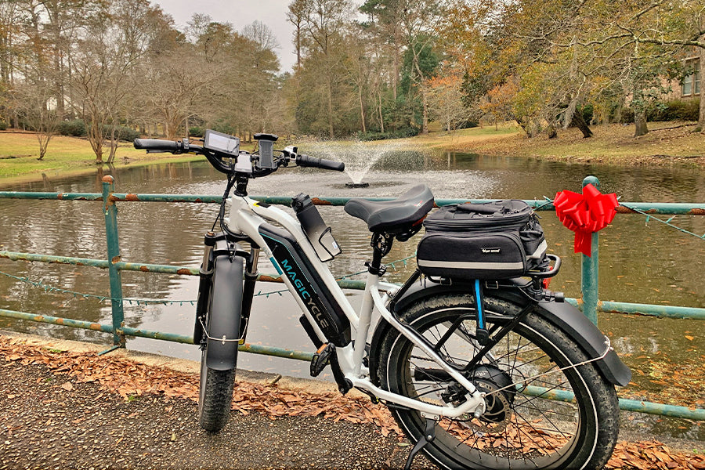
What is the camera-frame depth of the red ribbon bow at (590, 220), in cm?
226.4
